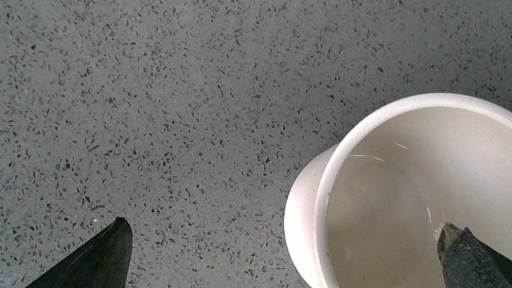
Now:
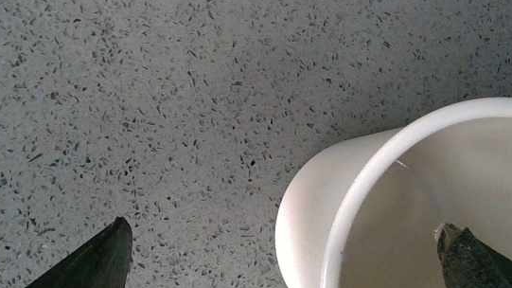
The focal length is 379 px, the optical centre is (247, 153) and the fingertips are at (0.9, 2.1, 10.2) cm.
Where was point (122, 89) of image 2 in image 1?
[165, 97]
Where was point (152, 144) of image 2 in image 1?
[187, 142]
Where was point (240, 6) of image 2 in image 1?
[262, 36]
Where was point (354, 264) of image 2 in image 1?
[349, 251]
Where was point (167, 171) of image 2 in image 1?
[198, 163]
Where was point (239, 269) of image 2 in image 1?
[253, 248]
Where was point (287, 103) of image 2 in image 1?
[297, 113]
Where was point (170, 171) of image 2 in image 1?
[200, 163]
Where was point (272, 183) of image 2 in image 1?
[282, 178]
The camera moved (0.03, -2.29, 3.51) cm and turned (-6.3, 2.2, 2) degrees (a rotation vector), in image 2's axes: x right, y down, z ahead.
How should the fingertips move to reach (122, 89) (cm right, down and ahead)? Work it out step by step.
Same point in image 1: (165, 97)
Lens distortion: small
With the camera's turn undone = (165, 97) rotated by (6.3, -2.2, -2) degrees = (145, 56)
Shift in y = 56 - 89 = -33 px
Pixels from centre = 56 - 153 = -97 px
Depth = (focal length * move down - pixels from centre * move ahead) / shift = (379 * (-2.29) - (-97) * 3.51) / (-33) = (-867.91 - (-340.47)) / (-33) = -527.44 / (-33) = 16.0 cm
Right of the camera = (x - centre x) * depth / focal length = (122 - 247) * 16.0 / 379 = -5.3 cm
Down from the camera = (y - centre y) * depth / focal length = (89 - 153) * 16.0 / 379 = -2.7 cm
From the fingertips = (right, down, depth) - fingertips = (-5.3, -2.7, 16.0) - (0.9, 2.1, 10.2) = (-6.2, -4.8, 5.8) cm
Between the fingers? no
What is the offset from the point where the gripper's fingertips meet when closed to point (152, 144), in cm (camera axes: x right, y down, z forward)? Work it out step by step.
Same point in image 1: (187, 142)
Lens distortion: small
With the camera's turn undone = (187, 142) rotated by (6.3, -2.2, -2) degrees = (170, 102)
Shift in y = 102 - 144 = -42 px
Pixels from centre = 102 - 153 = -51 px
Depth = (focal length * move down - pixels from centre * move ahead) / shift = (379 * (-2.29) - (-51) * 3.51) / (-42) = (-867.91 - (-179.01)) / (-42) = -688.9 / (-42) = 16.4 cm
Right of the camera = (x - centre x) * depth / focal length = (152 - 247) * 16.4 / 379 = -4.1 cm
Down from the camera = (y - centre y) * depth / focal length = (144 - 153) * 16.4 / 379 = -0.4 cm
From the fingertips = (right, down, depth) - fingertips = (-4.1, -0.4, 16.4) - (0.9, 2.1, 10.2) = (-5.0, -2.5, 6.2) cm
Between the fingers? no
